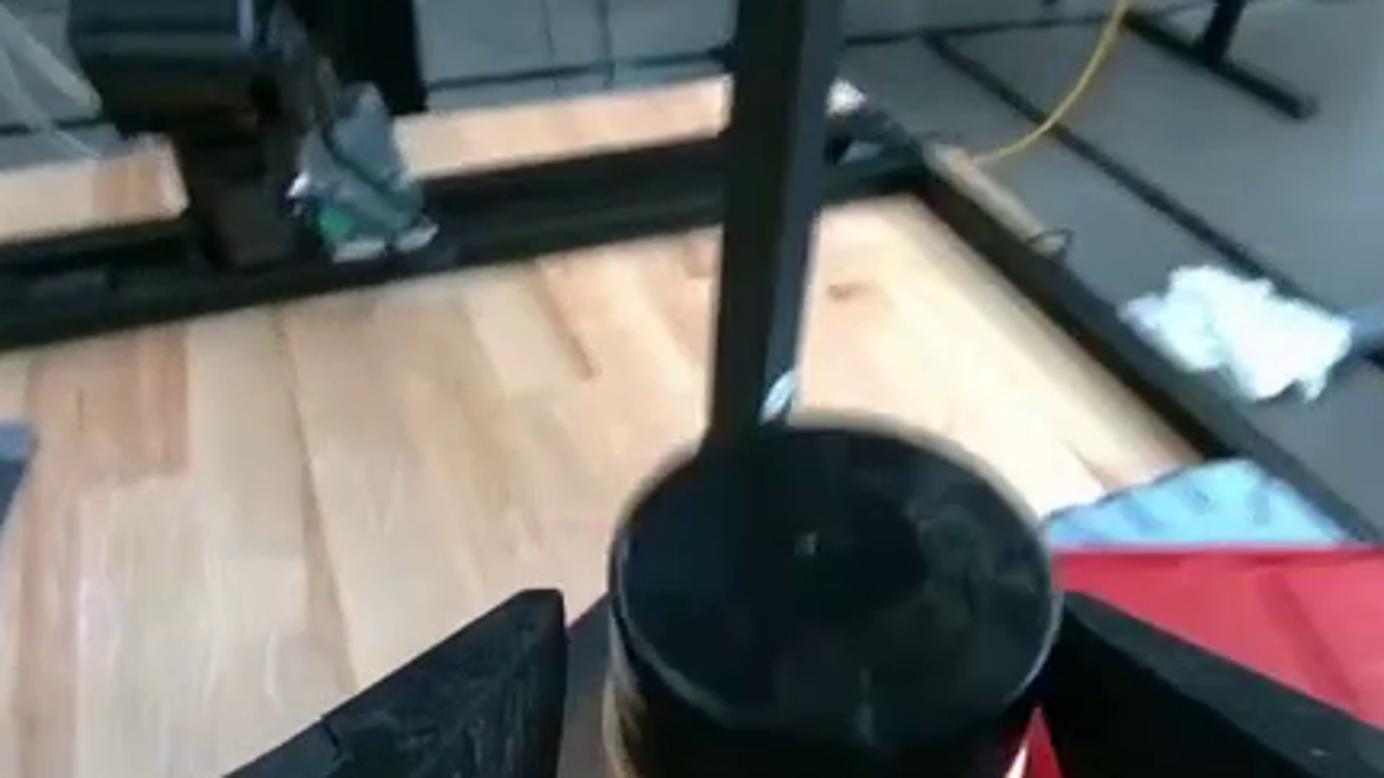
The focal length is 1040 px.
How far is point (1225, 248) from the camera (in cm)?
216.8
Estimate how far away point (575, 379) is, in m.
0.481
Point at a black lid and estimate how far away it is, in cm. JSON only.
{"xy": [831, 597], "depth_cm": 9.5}
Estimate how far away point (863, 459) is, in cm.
10.8
